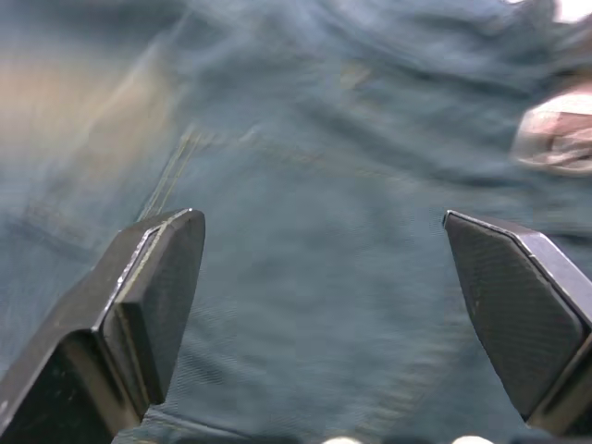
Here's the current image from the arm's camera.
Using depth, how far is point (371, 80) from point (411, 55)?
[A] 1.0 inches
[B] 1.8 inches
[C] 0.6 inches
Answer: B
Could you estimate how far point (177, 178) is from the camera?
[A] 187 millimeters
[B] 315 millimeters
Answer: A
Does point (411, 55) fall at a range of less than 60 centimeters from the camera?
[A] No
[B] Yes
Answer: B
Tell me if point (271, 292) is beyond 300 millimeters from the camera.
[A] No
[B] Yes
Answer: A
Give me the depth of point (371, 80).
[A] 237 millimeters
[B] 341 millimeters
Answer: A
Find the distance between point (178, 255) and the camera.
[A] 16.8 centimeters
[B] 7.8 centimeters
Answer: B
